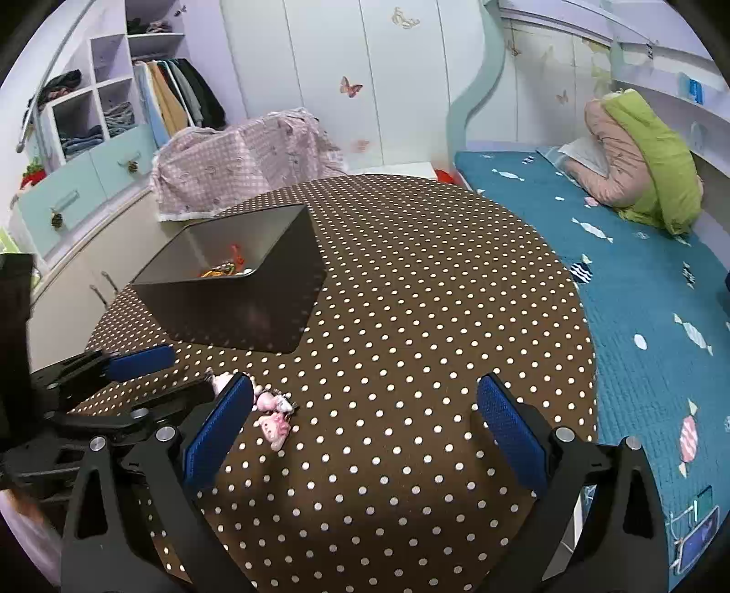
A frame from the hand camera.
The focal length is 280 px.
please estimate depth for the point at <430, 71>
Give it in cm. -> About 108.0 cm.
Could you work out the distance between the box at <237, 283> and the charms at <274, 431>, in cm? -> About 8.5 cm.
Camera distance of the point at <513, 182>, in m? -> About 1.003 m.
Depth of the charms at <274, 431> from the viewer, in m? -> About 0.138 m.
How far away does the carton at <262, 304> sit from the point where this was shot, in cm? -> About 15.7 cm.
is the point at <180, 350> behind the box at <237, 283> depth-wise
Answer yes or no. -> Yes.
